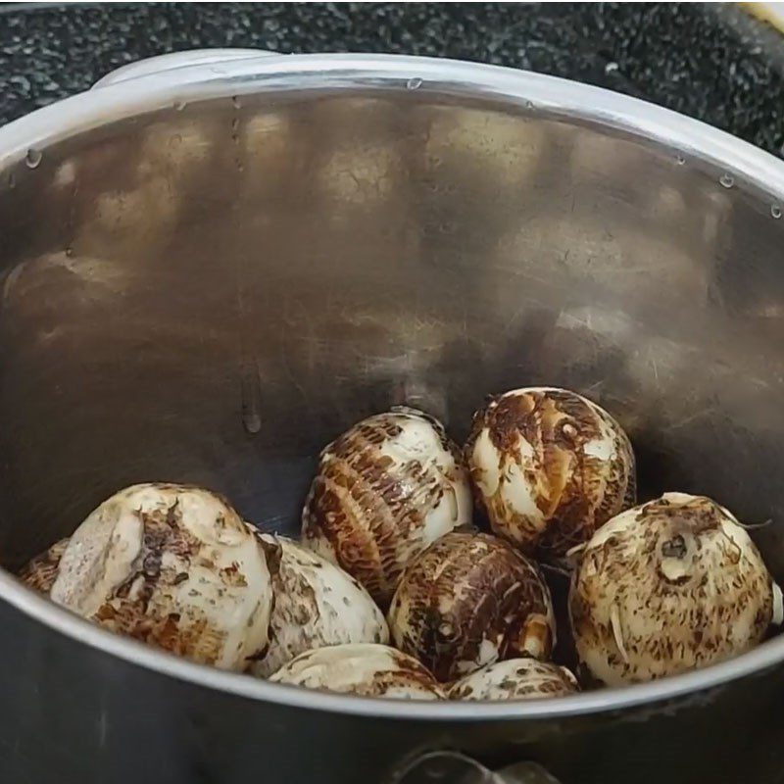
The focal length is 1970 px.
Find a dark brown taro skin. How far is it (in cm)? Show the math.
Position in the image: (669, 591)
Opposite edges: (573, 634), (758, 552)
Apparent size = sqrt((758 - 573)^2 + (634 - 552)^2) = 202 px
True size: about 5.4 cm
Depth = focal length * true size / apparent size = 1970 * 5.4 / 202 = 52.7 cm
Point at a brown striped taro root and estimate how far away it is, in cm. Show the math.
Position in the image: (171, 574)
Opposite edges: (73, 535), (269, 613)
Apparent size = sqrt((269 - 73)^2 + (613 - 535)^2) = 211 px
True size: about 5.4 cm
Depth = focal length * true size / apparent size = 1970 * 5.4 / 211 = 50.4 cm
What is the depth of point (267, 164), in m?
0.606
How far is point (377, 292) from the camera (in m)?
0.637
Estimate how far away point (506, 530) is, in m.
0.596
